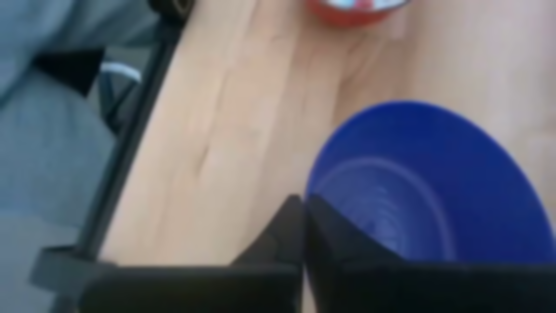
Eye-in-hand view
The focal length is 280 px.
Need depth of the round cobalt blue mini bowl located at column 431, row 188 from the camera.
6.2 inches
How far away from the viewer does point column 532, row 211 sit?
5.0 inches
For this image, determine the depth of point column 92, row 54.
20.8 inches
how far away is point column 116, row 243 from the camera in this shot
8.5 inches
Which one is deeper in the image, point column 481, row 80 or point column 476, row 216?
point column 481, row 80
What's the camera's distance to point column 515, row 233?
5.2 inches
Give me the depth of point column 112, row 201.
8.7 inches
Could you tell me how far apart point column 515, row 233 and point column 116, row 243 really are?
9.8 inches
